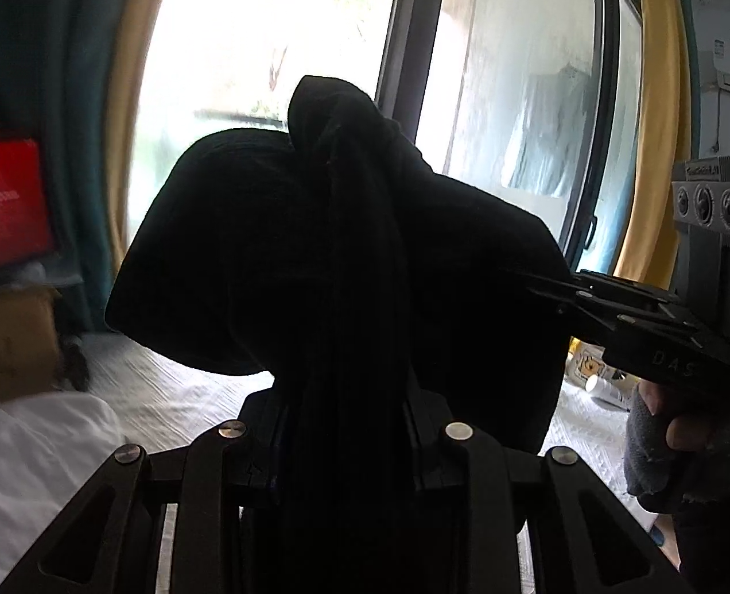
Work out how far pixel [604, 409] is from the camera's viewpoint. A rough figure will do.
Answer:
49cm.
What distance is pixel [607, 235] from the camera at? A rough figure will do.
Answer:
106cm.
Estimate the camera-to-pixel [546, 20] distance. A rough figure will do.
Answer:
62cm.
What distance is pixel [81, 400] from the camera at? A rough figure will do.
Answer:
26cm.
